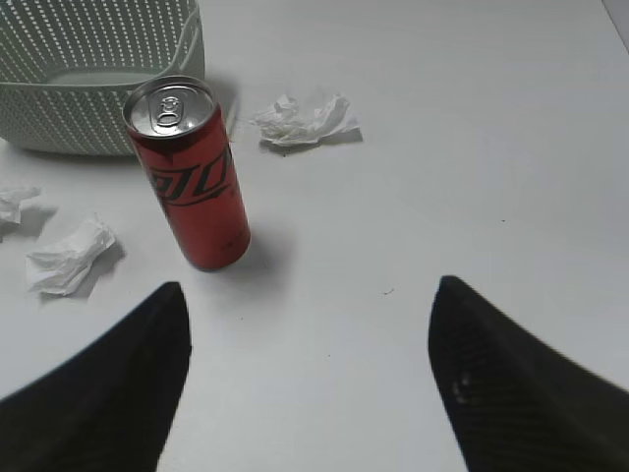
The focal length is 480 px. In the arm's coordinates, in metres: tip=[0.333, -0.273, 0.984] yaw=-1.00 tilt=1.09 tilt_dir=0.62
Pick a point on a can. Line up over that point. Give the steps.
Can: at (175, 128)
Going straight down, the gripper lands: below the picture
Error right in the picture ≈ -0.081 m
Error up in the picture ≈ 0.158 m
Picture right, in the arm's axes = (cos(yaw), sin(yaw)) = (cos(-1.00), sin(-1.00)) = (0.540, -0.841)
Picture up, in the arm's axes = (-sin(yaw), cos(yaw)) = (0.841, 0.540)
Move = error right × picture right + error up × picture up = -0.081 × (0.540, -0.841) + 0.158 × (0.841, 0.540) = (0.089, 0.153) m
New position = tip + move = (0.333, -0.273) + (0.089, 0.153) = (0.422, -0.120) m
Length of the move = √(0.089² + 0.153²) = 0.177 m
Lined up before moving (within 0.02 m)? 0.177 ≥ 0.02, so no
